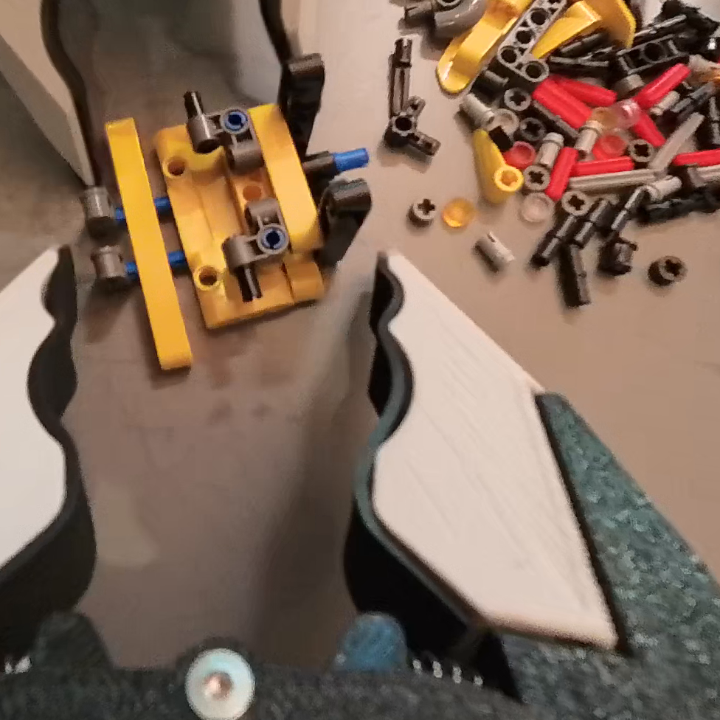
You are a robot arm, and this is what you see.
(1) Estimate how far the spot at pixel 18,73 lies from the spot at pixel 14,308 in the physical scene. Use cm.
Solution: 6.8 cm
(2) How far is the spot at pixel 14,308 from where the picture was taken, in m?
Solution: 0.097 m
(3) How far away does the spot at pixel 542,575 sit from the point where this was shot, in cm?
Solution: 7.3 cm
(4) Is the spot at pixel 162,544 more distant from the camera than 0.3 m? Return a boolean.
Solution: False
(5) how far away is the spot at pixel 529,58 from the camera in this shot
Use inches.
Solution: 6.9 in
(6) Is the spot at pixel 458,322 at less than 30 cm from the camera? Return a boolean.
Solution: True
